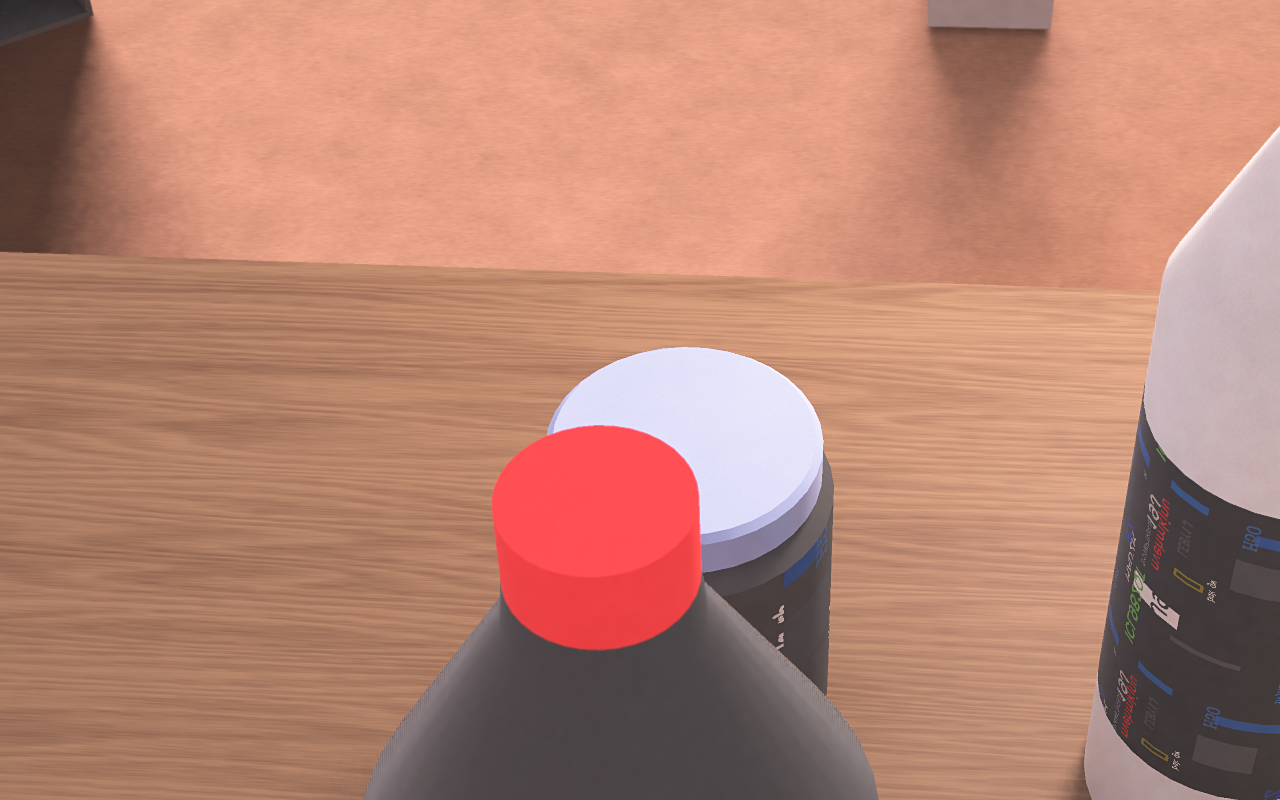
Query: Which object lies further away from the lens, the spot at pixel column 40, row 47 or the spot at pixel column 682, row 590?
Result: The spot at pixel column 40, row 47.
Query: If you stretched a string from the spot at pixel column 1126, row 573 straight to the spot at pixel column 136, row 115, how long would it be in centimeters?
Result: 181.5 cm.
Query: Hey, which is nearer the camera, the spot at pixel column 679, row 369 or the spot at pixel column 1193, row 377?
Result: The spot at pixel column 1193, row 377.
